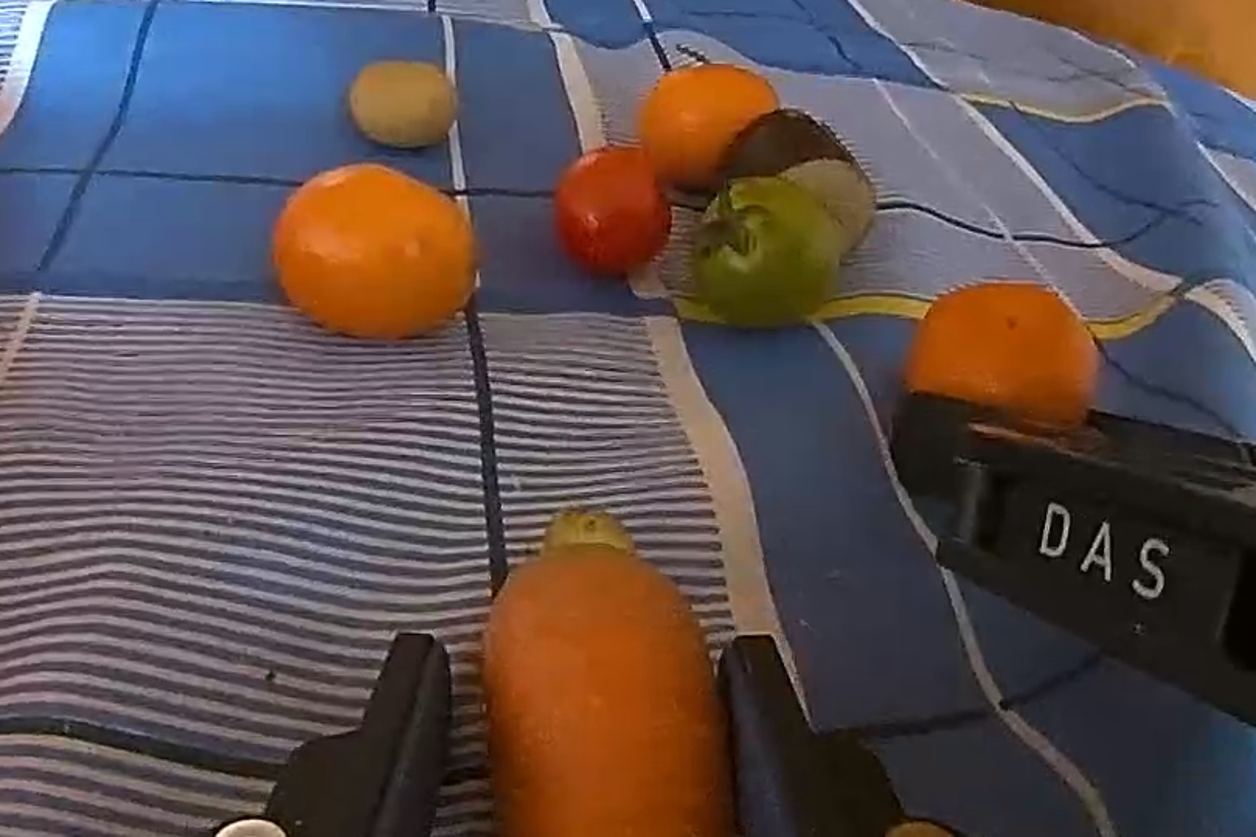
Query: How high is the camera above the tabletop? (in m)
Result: ~0.114 m
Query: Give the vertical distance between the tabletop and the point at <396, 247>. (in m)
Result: ~0.019 m
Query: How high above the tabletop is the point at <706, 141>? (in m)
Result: ~0.017 m
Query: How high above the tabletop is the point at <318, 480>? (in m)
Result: ~0.000 m
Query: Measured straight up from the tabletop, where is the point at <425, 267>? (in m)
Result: ~0.015 m
